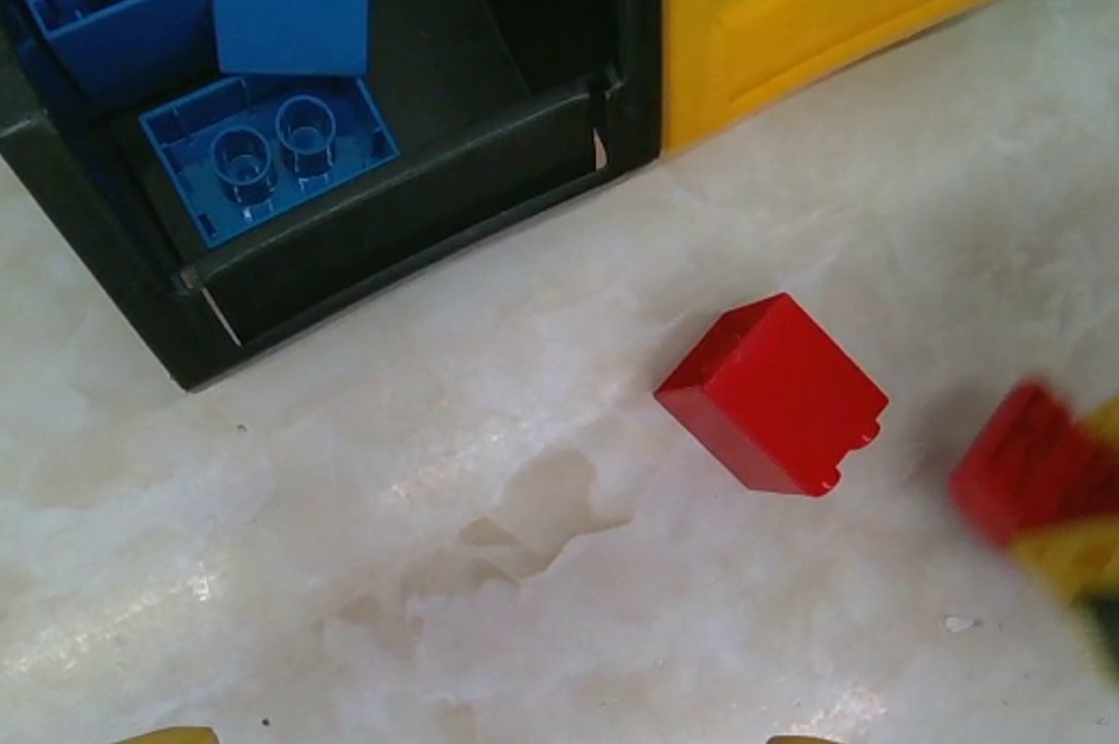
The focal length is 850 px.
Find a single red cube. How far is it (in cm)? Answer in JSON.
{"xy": [773, 396], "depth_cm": 20.0}
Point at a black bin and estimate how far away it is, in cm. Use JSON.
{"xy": [412, 213], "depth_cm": 17.8}
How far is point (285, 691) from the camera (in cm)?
21.3
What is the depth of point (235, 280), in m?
0.17
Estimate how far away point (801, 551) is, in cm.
23.6
